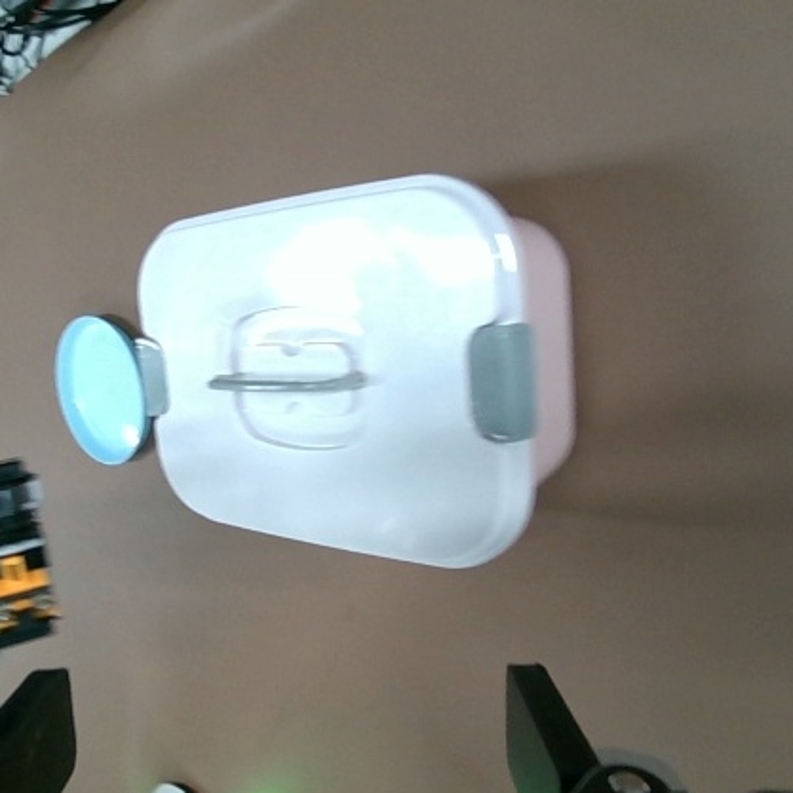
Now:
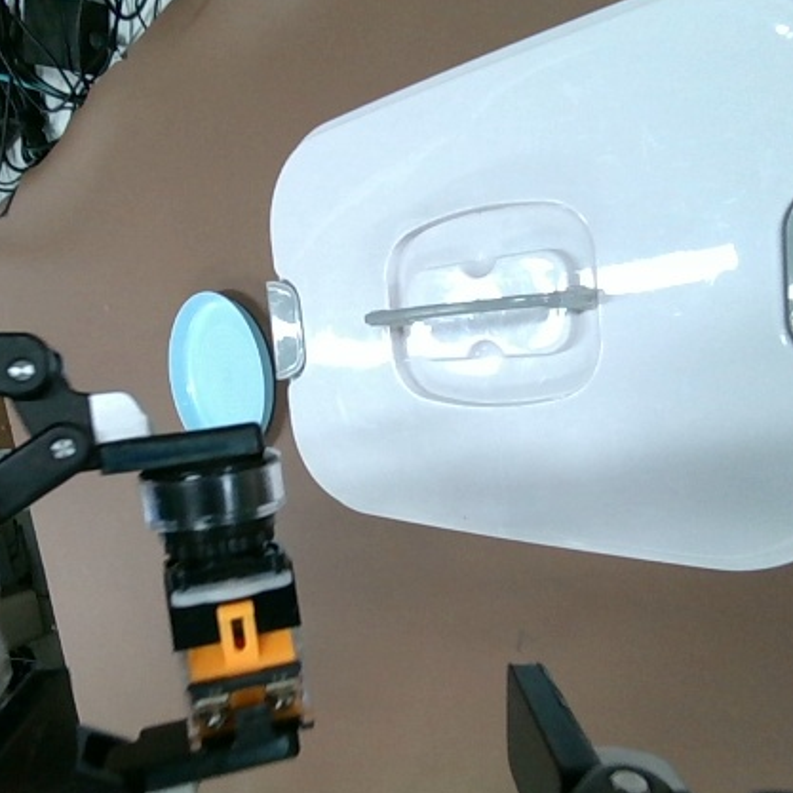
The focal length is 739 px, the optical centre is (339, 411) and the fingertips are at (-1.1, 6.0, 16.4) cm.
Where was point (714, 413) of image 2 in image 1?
[432, 466]
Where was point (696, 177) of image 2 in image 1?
[418, 311]
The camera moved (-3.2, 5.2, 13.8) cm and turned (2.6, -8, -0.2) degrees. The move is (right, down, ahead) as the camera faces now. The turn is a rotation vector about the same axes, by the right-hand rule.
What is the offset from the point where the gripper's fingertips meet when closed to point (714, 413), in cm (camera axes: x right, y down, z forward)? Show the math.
In image 1: (432, 466)
Lens distortion: small
With the camera's turn undone = (432, 466) rotated by (-2.6, 8, 0.2) degrees = (540, 502)
Shift in x = 540 − 714 = -174 px
Pixels from centre = 540 − 339 = 201 px
Depth = (focal length × move right − pixels from centre × move ahead) ÷ shift = (739 × (-3.2) − 201 × 13.8) ÷ (-174) = (-2364.8 − 2773.8) ÷ (-174) = -5138.6 ÷ (-174) = 29.5 cm
Right of the camera = (x − centre x) × depth ÷ focal length = (714 − 339) × 29.5 ÷ 739 = 15.0 cm
Down from the camera = (y − centre y) × depth ÷ focal length = (413 − 411) × 29.5 ÷ 739 = 0.1 cm
From the fingertips = (right, down, depth) − fingertips = (15.0, 0.1, 29.5) − (-1.1, 6.0, 16.4) = (16.1, -5.9, 13.1) cm
Would closing now pinch that exact spot? no
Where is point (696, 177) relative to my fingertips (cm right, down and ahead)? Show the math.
In image 1: (418, 311)
Lens distortion: small
With the camera's turn undone = (418, 311) rotated by (-2.6, 8, 0.2) degrees = (524, 343)
Shift in x = 524 − 696 = -172 px
Pixels from centre = 524 − 339 = 185 px
Depth = (focal length × move right − pixels from centre × move ahead) ÷ shift = (739 × (-3.2) − 185 × 13.8) ÷ (-172) = (-2364.8 − 2553) ÷ (-172) = -4917.8 ÷ (-172) = 28.6 cm
Right of the camera ≈ 13.9 cm
Down from the camera ≈ -9.1 cm
From the fingertips = (right, down, depth) − fingertips = (13.9, -9.1, 28.6) − (-1.1, 6.0, 16.4) = (15.0, -15.1, 12.2) cm
Would closing now pinch that exact spot? no
